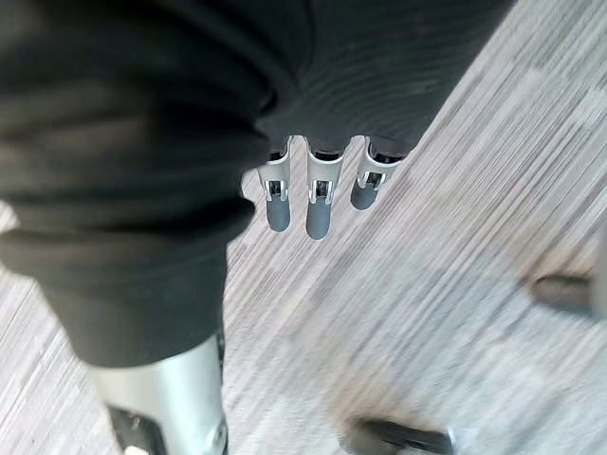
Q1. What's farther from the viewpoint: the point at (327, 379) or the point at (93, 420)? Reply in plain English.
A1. That would be the point at (93, 420).

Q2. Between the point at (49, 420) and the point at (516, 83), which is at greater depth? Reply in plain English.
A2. That's the point at (49, 420).

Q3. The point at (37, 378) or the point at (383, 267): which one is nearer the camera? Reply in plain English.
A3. The point at (383, 267) sits closer.

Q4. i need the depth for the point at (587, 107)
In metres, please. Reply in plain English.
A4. Its depth is about 0.453 m.

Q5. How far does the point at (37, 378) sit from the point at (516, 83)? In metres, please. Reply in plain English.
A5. 1.559 m or so.

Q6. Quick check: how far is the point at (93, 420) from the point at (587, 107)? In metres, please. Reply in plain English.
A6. Approximately 1.329 m.

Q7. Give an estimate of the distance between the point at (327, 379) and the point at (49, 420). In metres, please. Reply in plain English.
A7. 0.964 m

